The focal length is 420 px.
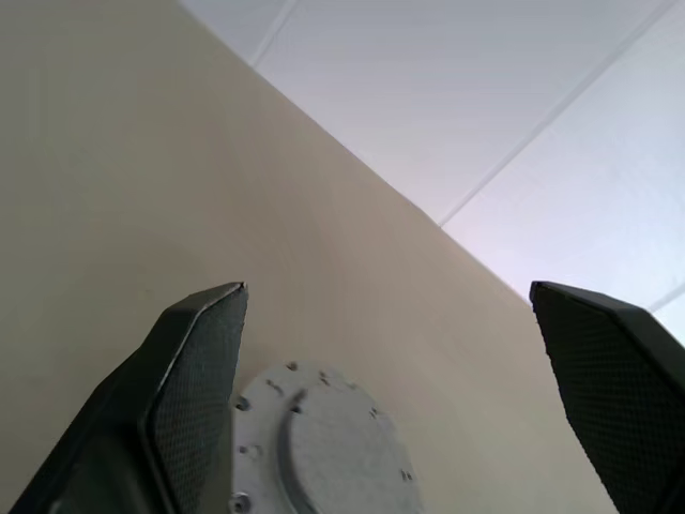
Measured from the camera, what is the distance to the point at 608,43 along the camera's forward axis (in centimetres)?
56.0

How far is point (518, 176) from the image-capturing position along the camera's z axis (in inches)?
27.68

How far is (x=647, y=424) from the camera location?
0.066m

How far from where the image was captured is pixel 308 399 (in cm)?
17.0

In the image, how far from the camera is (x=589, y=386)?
8.0 centimetres

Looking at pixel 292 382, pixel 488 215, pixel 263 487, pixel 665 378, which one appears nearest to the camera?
pixel 665 378

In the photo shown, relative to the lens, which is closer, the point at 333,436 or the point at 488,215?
the point at 333,436

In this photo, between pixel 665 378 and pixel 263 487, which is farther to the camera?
pixel 263 487

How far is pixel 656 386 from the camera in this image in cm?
6.3

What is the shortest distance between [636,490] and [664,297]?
3.247ft

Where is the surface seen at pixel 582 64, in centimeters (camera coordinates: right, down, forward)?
(33.8, -27.6, 58.2)

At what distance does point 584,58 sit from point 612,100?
8.4cm

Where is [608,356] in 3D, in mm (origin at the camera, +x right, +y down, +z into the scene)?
(47, 17, 73)

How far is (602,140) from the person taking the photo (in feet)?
2.151

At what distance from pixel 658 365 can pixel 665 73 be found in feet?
2.343

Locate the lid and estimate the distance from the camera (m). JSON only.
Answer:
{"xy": [322, 451], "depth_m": 0.155}

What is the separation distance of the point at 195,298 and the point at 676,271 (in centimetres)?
99.7

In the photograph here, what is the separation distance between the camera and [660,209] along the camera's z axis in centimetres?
72.7
